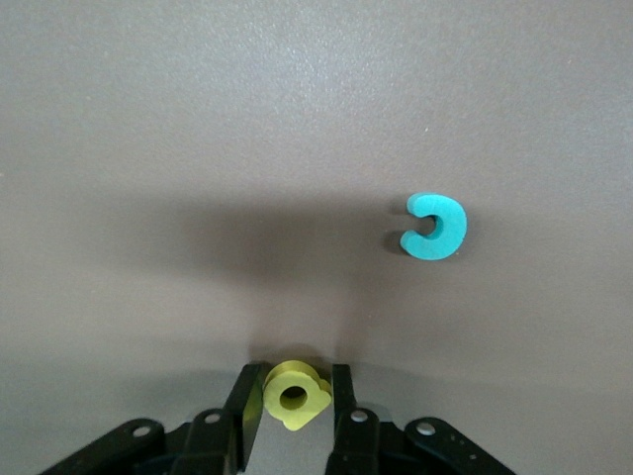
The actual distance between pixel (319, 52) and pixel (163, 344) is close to 12.7 centimetres.
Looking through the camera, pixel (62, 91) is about 13.2 centimetres away.
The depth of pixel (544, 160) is 14.2 centimetres.
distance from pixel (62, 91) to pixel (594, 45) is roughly 18.5 centimetres
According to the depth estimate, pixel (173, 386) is 16.1 centimetres from the camera.
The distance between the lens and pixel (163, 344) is 15.6 centimetres.
